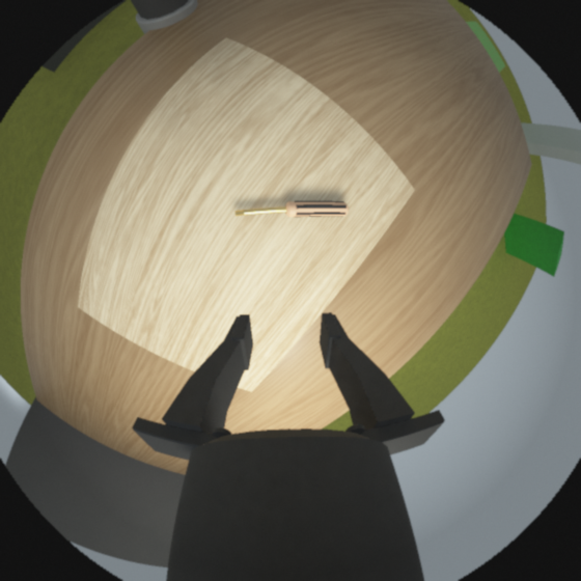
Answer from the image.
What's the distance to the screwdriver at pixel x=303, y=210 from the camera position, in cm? 22.3 centimetres
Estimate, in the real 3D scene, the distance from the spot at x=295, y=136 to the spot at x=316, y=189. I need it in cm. 7.2 centimetres
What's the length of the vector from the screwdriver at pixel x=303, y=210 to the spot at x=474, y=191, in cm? 39.3 centimetres
